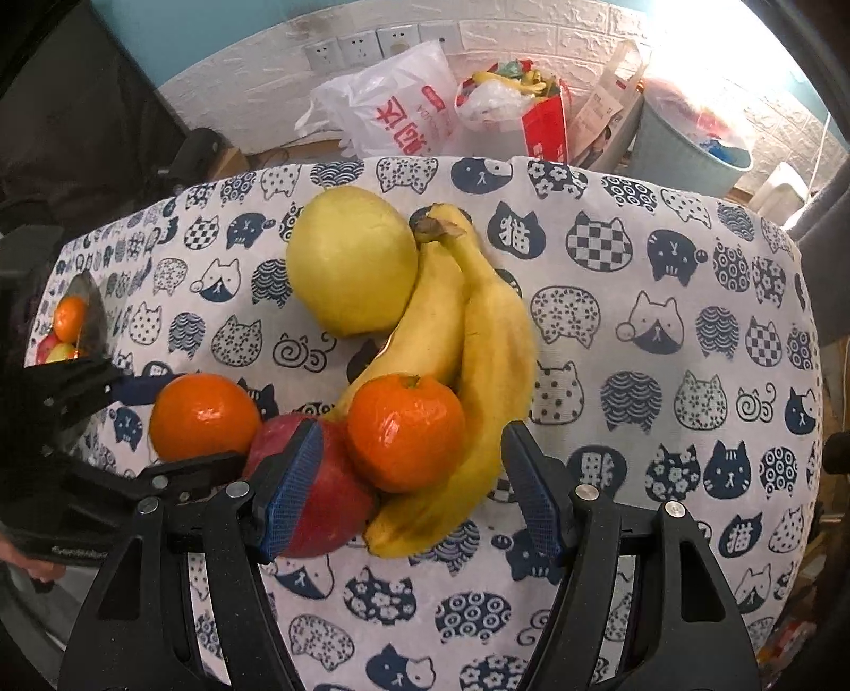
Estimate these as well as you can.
Q1. Measured from the camera, what are the coordinates of the banana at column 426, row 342 along x forward, y left, z up? Please use centimeters.
A1. [15.4, -0.7, 0.1]

Q2. Estimate the camera-relative 3D coordinates of the red apple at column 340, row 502. Units: centimeters. Axes: x forward, y left, z up.
A2. [11.7, 2.8, -6.3]

